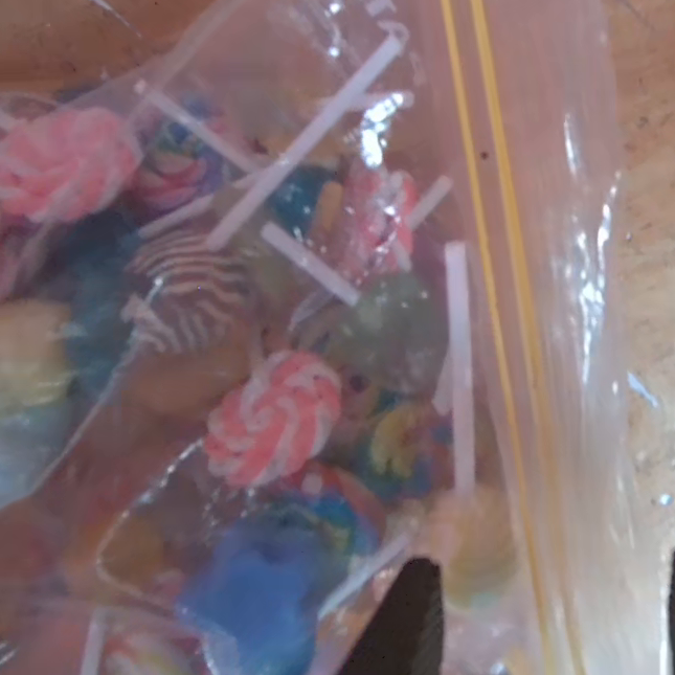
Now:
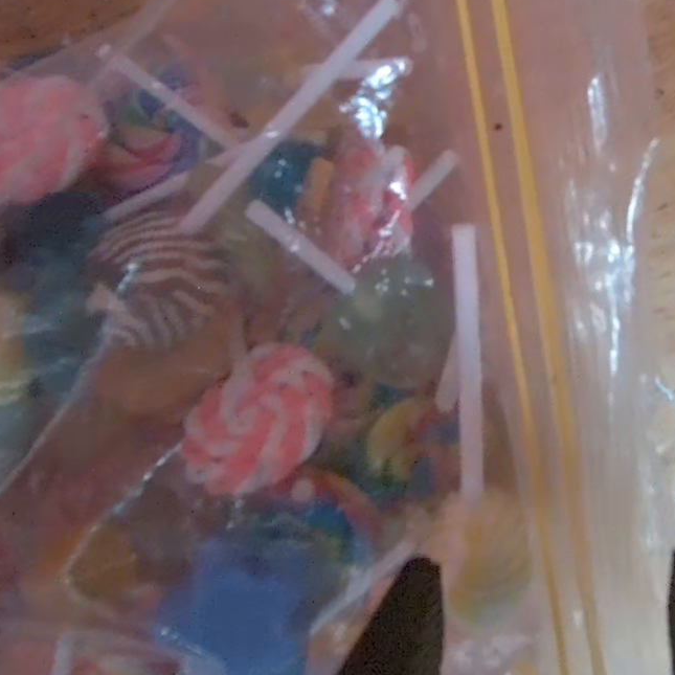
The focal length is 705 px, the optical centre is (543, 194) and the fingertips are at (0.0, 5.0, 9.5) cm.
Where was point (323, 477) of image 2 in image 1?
[331, 472]
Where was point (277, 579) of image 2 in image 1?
[288, 564]
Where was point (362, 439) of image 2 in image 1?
[366, 438]
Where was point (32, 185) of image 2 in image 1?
[76, 206]
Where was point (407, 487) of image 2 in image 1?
[406, 483]
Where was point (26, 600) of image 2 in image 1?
[62, 581]
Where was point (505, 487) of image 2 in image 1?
[493, 484]
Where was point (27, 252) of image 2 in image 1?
[69, 266]
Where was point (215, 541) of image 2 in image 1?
[231, 528]
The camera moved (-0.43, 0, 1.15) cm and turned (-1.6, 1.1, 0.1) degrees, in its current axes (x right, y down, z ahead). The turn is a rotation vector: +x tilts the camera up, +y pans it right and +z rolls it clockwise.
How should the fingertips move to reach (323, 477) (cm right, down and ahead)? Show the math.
Match in image 1: (331, 472)
Lens distortion: small
With the camera's turn undone = (331, 472) rotated by (1.6, -1.1, -0.1) degrees = (319, 451)
Shift in y = 451 − 477 = -26 px
Pixels from centre = 451 − 194 = 257 px
Depth = (focal length × move down − pixels from centre × move ahead) / shift = (705 × 0 − 257 × 1.15) / (-26) = (0 − 295.55) / (-26) = -295.55 / (-26) = 11.4 cm
Right of the camera ≈ -3.6 cm
Down from the camera ≈ 4.3 cm
Offset = (right, down, depth) − fingertips = (-3.6, 4.3, 11.4) − (0.0, 5.0, 9.5) = (-3.6, -0.7, 1.9) cm
Between the fingers? no
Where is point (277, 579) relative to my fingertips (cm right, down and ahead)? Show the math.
Match in image 1: (288, 564)
Lens distortion: small
With the camera's turn undone = (288, 564) rotated by (1.6, -1.1, -0.1) degrees = (277, 542)
Shift in y = 542 − 579 = -37 px
Pixels from centre = 542 − 194 = 348 px
Depth = (focal length × move down − pixels from centre × move ahead) / shift = (705 × 0 − 348 × 1.15) / (-37) = (0 − 400.2) / (-37) = -400.2 / (-37) = 10.8 cm
Right of the camera ≈ -4.1 cm
Down from the camera ≈ 5.5 cm
Offset = (right, down, depth) − fingertips = (-4.1, 5.5, 10.8) − (0.0, 5.0, 9.5) = (-4.1, 0.5, 1.3) cm
Between the fingers? maybe
